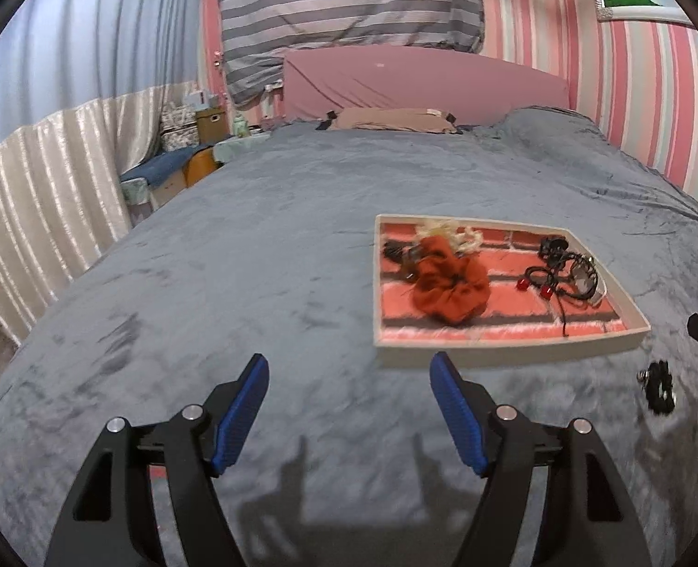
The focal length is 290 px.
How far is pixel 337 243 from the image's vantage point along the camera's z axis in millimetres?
401

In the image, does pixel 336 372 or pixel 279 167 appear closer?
pixel 336 372

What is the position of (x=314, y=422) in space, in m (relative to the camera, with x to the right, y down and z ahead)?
(-0.025, 0.103, 0.194)

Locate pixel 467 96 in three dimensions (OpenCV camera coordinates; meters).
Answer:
(0.752, -1.181, 1.405)

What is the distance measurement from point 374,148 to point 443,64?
1.136 meters

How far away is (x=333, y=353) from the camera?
24.8cm

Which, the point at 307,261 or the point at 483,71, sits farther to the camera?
the point at 483,71

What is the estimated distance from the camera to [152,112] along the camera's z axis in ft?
4.175

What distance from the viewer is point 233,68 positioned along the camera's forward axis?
146.0 centimetres

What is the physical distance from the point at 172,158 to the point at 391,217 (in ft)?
5.453

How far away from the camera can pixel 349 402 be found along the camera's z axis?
0.208m

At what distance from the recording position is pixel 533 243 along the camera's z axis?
38.8 centimetres

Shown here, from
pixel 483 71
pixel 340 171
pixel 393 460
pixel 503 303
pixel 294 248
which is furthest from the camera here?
pixel 483 71

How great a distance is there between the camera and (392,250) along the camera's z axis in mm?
355

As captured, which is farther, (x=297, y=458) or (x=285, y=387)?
(x=285, y=387)

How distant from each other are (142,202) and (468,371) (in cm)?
167.2

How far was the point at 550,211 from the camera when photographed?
0.507m

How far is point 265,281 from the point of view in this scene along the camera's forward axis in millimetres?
335

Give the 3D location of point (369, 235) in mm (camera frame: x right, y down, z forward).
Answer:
(31, -72, 418)

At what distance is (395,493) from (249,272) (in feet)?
0.979

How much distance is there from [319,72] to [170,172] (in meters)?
1.131

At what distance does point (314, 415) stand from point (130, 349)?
220 mm

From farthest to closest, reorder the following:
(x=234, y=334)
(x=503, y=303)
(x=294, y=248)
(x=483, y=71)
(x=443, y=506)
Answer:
(x=483, y=71) > (x=294, y=248) > (x=503, y=303) > (x=234, y=334) > (x=443, y=506)
